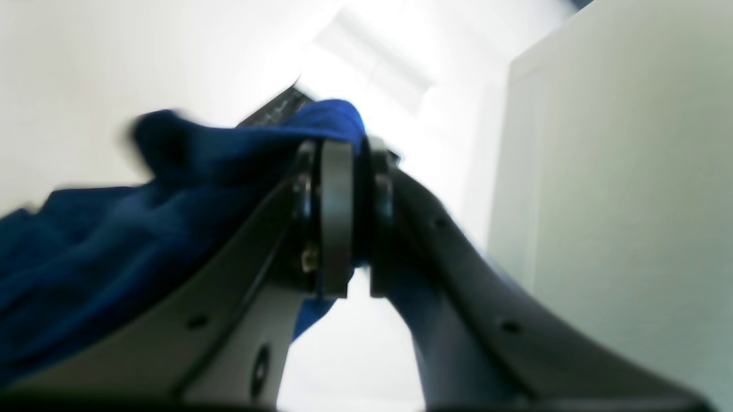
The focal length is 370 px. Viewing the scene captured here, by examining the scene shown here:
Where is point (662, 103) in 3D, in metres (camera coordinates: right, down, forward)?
(0.428, -0.149, 0.546)

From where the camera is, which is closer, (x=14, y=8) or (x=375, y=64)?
(x=14, y=8)

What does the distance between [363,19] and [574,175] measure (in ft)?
1.533

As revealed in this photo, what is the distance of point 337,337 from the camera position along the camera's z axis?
49.0 centimetres

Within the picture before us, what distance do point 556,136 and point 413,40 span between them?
1.108 ft

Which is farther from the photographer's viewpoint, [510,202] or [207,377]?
[510,202]

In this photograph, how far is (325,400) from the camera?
1.506 feet

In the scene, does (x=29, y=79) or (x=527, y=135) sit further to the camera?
(x=527, y=135)

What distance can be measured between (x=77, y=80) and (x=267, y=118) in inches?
8.74

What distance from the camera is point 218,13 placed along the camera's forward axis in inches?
21.09

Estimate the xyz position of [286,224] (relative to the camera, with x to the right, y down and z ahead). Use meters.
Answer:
(-0.018, 0.004, 0.082)

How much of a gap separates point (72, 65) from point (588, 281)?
698 mm

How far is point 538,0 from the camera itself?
3.812 ft

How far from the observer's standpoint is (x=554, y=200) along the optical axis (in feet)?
2.015

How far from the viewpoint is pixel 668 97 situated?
1.772ft

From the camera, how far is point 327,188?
96 millimetres

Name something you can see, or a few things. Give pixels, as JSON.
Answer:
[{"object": "t-shirt", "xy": [120, 240]}]

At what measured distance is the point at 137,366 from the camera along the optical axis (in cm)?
4.9
